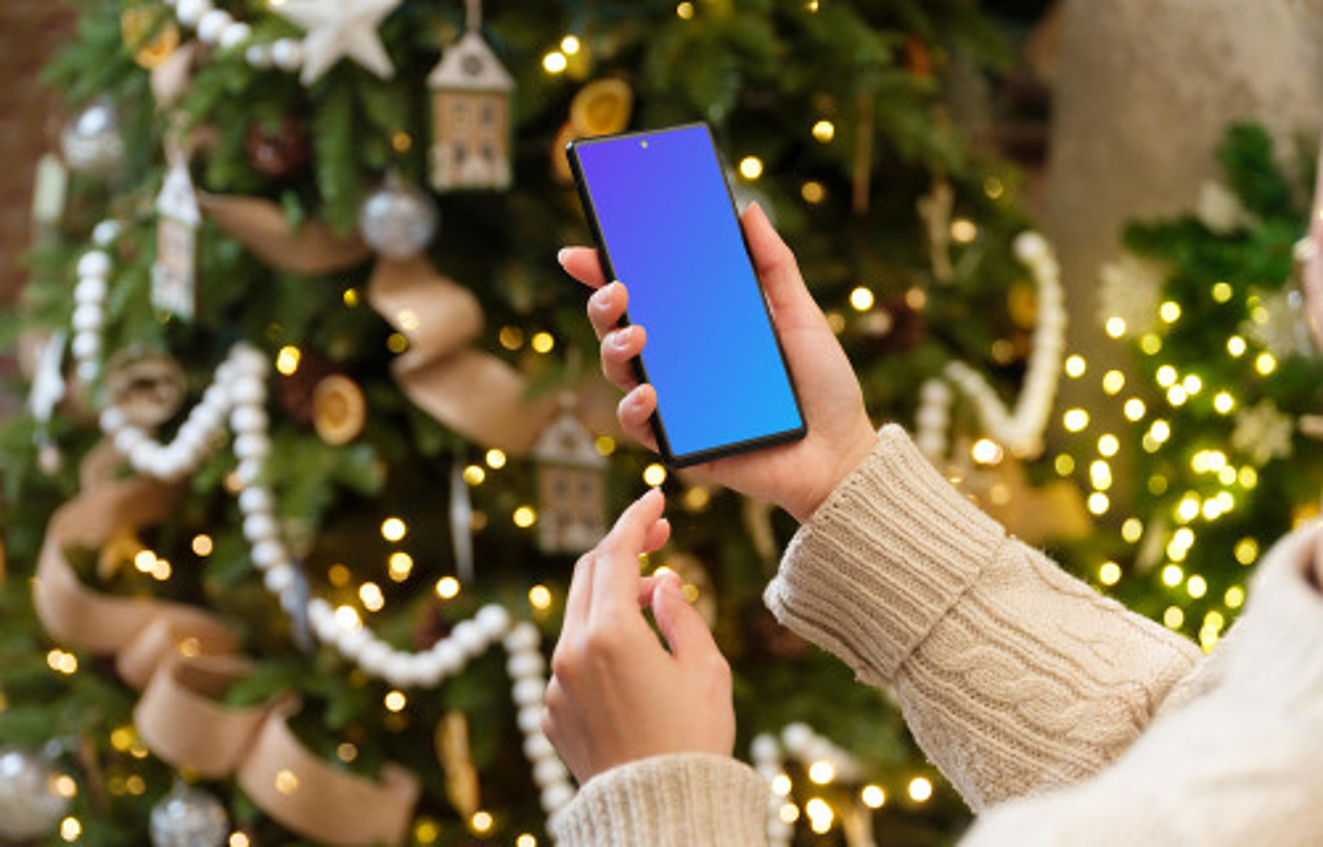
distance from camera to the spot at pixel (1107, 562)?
That's 169.4 centimeters.
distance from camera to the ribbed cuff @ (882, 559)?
That's 102.5 centimeters.
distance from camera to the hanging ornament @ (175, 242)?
That's 154.0 centimeters.
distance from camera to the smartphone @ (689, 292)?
That's 109.1 centimeters.
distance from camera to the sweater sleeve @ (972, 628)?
That's 102.4 centimeters.
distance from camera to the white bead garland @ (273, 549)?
That's 155.3 centimeters.
